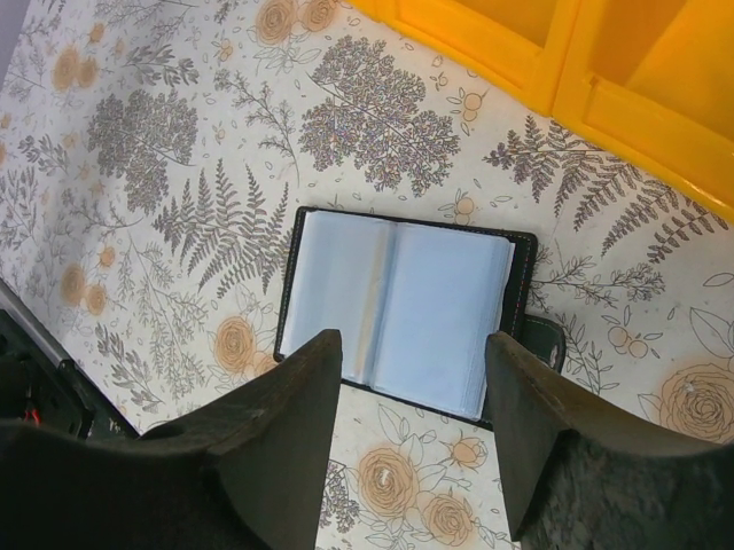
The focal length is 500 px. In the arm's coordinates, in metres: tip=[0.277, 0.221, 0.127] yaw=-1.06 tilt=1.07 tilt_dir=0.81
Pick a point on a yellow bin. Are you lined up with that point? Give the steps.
Yellow bin: pixel (733, 92)
Going straight down, the gripper lands at: (526, 340)
Gap right in the picture ≈ 0.099 m
Gap up in the picture ≈ 0.109 m
Picture right, in the arm's axes = (cos(yaw), sin(yaw)) = (cos(-1.06), sin(-1.06)) = (0.489, -0.872)
Picture up, in the arm's axes = (-sin(yaw), cos(yaw)) = (0.872, 0.489)
Move = gap right * picture right + gap up * picture up = 0.099 * (0.489, -0.872) + 0.109 * (0.872, 0.489) = (0.143, -0.033) m
New position = tip + move = (0.277, 0.221) + (0.143, -0.033) = (0.420, 0.188) m
Distance to move = sqrt(0.143^2 + (-0.033)^2) = 0.147 m
Lined up (within 0.02 m)? 0.147 >= 0.02, so no
